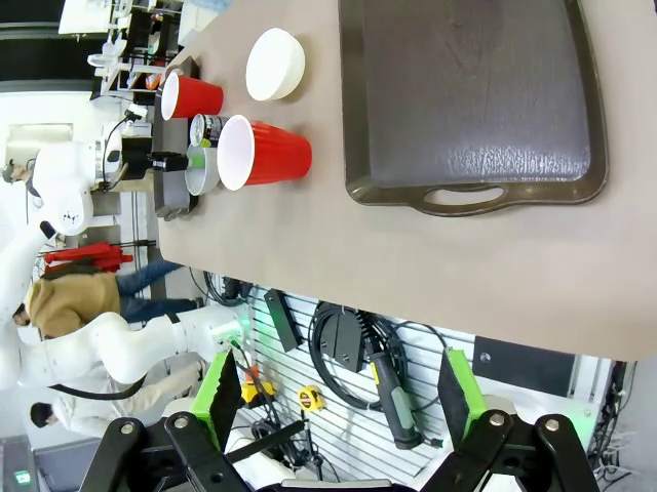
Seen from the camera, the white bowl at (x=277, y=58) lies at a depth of 48.4 cm.
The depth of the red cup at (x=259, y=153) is 43.8 cm.
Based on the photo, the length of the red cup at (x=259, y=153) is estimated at 12.7 cm.
